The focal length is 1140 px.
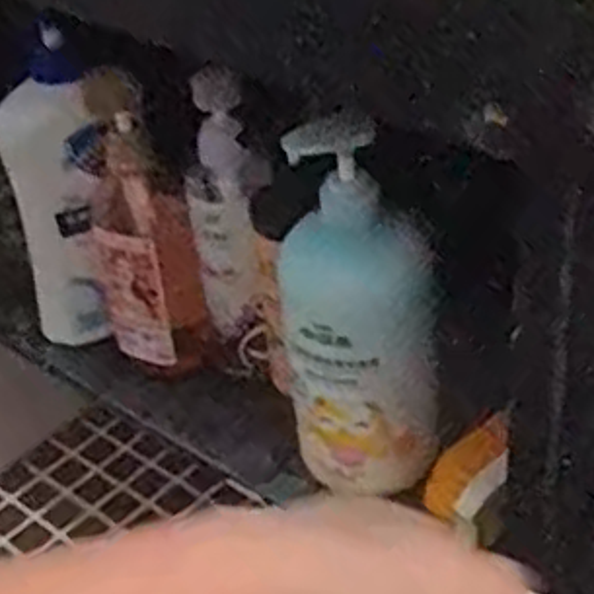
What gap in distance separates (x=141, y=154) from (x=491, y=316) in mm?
284

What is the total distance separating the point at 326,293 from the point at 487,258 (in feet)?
0.340

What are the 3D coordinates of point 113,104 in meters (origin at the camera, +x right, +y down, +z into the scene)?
(-0.126, -0.133, 0.797)

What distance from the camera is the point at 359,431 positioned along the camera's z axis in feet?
2.354

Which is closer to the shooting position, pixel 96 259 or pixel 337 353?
pixel 337 353

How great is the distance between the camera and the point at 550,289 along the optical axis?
27.84 inches

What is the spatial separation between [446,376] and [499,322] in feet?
0.155

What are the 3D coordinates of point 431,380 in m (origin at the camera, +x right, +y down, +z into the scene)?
(0.084, 0.052, 0.707)

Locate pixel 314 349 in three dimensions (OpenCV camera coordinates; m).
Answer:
(0.011, 0.032, 0.696)

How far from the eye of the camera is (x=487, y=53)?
59.9cm

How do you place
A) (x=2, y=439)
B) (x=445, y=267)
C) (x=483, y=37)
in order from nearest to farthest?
(x=483, y=37), (x=445, y=267), (x=2, y=439)

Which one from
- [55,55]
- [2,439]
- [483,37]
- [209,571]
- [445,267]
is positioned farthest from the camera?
[2,439]

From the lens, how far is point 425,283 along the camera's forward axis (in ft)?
2.248

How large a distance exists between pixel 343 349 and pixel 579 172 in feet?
0.574

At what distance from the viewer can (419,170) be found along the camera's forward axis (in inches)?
25.66

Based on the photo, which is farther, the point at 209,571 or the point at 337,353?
the point at 337,353

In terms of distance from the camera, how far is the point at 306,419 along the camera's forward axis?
734 millimetres

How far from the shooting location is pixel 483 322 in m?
0.700

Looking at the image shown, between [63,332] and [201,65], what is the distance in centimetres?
28.7

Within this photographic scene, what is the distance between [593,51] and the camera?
0.625 metres

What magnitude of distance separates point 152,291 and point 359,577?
17.06 inches

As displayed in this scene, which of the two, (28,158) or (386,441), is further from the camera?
(28,158)

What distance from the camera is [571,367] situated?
73.2cm
